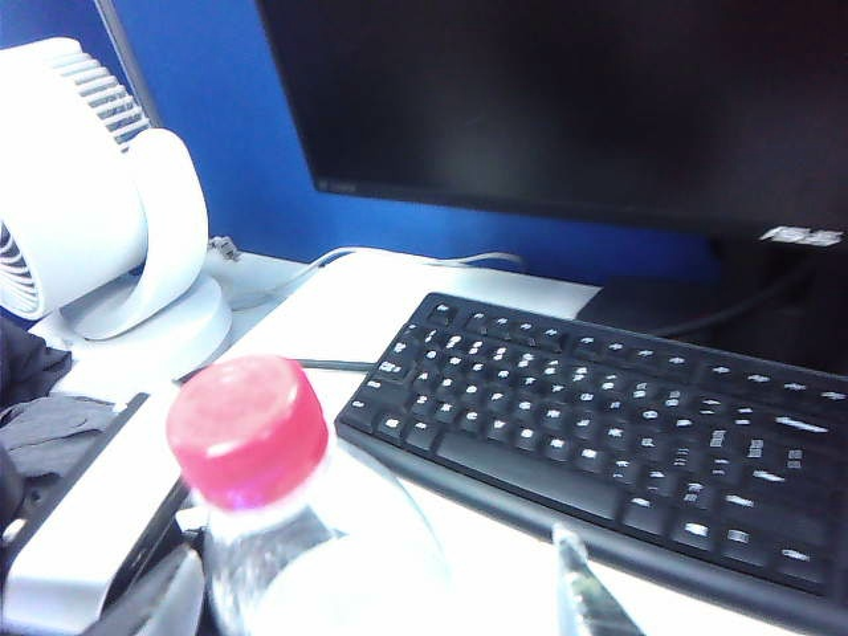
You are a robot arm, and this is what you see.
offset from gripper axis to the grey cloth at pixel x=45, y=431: 10.2 inches left / 7.9 inches down
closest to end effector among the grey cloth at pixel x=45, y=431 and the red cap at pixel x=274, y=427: the red cap
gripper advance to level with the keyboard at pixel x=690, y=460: 7.3 inches
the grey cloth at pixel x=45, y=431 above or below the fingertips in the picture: above
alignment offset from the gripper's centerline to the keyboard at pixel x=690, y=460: 5.8 inches right / 6.3 inches down
